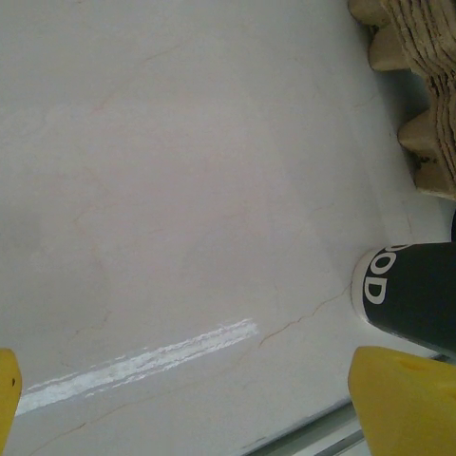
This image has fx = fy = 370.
> If a caption for this image read 'the black-sleeved cup is on the left, the white scuff is on the right', would the caption contain an error?
yes
> Which half of the picture would contain the black-sleeved cup, left or right, after a flip that keeps the top and bottom edges where they are?
left
> Pushing the white scuff from its right side in the image, would it travel toward the middle or the edge of the photo?
the edge
> If pixel rows were numbered from the bottom of the photo upward, which of the black-sleeved cup or the white scuff would sit on a higher-numbered row?
the black-sleeved cup
